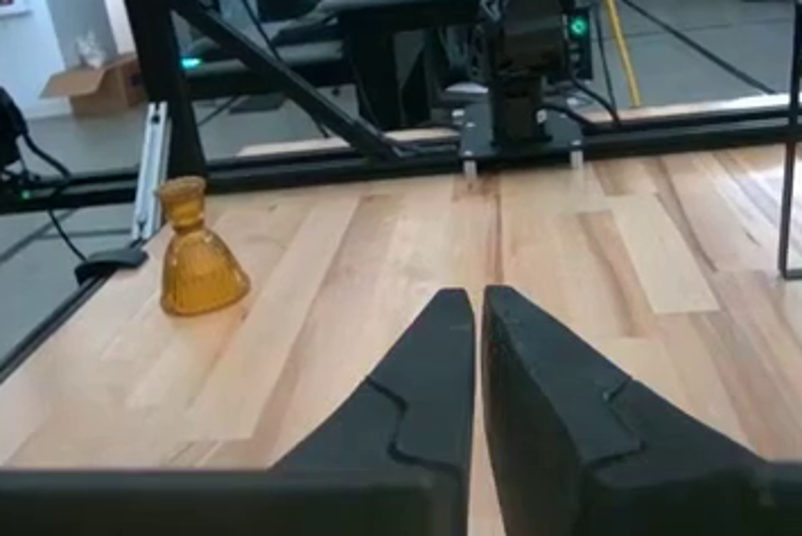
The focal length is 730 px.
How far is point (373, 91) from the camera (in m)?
1.267
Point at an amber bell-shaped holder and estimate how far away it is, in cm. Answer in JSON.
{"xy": [204, 279], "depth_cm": 54.4}
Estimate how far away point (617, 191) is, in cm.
66.2
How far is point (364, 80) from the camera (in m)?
1.260
